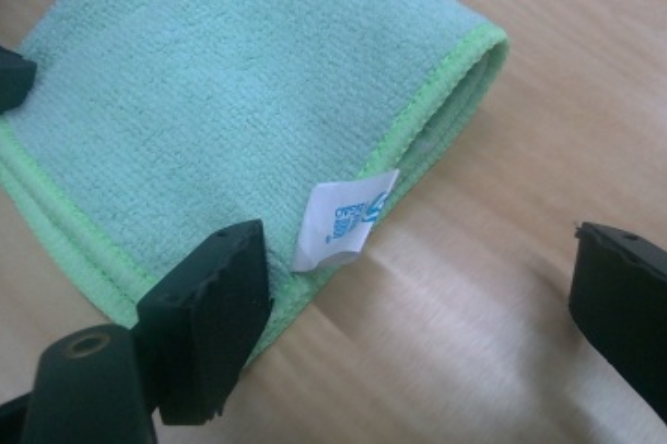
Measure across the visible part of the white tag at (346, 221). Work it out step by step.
Real size ~ 1.4 cm
Edges: (308, 203), (367, 231)
Size in pixels = sqrt((367 - 308)**2 + (231 - 203)**2) = 65 px
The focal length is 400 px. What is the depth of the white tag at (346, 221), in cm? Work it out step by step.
Distance from the camera = focal length * real size / size in pixels = 400 * 1.4 / 65 = 8.6 cm
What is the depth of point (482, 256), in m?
0.11
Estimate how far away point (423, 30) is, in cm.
9.0
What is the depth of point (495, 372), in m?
0.10
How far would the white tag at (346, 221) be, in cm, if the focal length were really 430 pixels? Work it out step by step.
Distance from the camera = focal length * real size / size in pixels = 430 * 1.4 / 65 = 9.3 cm
